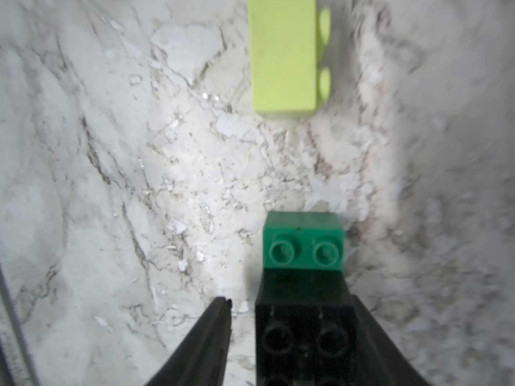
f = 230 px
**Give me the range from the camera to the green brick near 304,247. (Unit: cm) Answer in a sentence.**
The range from the camera to the green brick near 304,247 is 9.0 cm.

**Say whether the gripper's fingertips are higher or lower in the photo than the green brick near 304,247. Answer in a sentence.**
In the photo, the gripper's fingertips appear lower than the green brick near 304,247.

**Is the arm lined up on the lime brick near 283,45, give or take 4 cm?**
No

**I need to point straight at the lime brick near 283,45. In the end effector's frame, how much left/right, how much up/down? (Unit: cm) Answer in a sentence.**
To line the gripper up with the lime brick near 283,45 in its own frame, it should move 0.1 cm right and 9.1 cm up.

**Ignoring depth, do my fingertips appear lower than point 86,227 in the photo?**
Yes.

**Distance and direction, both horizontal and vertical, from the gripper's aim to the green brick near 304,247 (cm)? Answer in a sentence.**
Before approaching the green brick near 304,247, the arm must first move 0.9 cm right and 2.6 cm up.

